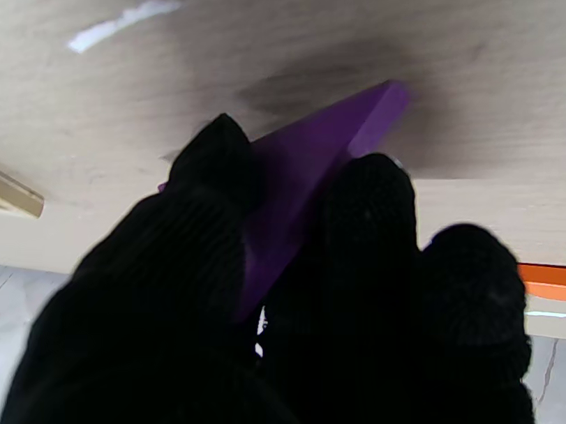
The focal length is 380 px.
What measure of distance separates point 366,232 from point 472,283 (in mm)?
21

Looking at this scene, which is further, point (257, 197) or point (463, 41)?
point (257, 197)

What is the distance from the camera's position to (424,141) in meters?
0.103

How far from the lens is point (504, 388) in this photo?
0.070m

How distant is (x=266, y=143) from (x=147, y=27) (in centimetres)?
4.0

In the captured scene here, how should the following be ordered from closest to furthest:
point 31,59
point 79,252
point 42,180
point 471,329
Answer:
1. point 471,329
2. point 31,59
3. point 42,180
4. point 79,252

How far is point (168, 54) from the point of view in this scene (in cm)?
8.6

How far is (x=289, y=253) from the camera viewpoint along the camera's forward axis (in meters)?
0.097

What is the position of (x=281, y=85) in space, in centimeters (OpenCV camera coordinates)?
(0.0, -3.0, 9.1)

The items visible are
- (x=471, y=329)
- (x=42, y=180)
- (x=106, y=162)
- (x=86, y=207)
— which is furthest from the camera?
(x=86, y=207)

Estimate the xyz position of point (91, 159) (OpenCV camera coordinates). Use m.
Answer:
(-0.078, -0.021, 0.154)

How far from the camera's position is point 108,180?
0.571ft

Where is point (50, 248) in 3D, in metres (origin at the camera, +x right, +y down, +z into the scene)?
(-0.239, 0.038, 0.387)

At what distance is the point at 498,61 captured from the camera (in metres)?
0.074

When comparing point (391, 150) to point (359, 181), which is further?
point (391, 150)

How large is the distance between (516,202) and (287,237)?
0.082 meters

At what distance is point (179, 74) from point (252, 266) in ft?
0.165

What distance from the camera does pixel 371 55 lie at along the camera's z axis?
0.256 ft

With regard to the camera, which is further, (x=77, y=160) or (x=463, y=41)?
(x=77, y=160)

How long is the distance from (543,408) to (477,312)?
1.561 ft

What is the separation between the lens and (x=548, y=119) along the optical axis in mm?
86

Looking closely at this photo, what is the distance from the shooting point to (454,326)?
0.217 ft

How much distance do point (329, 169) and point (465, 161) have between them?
45mm
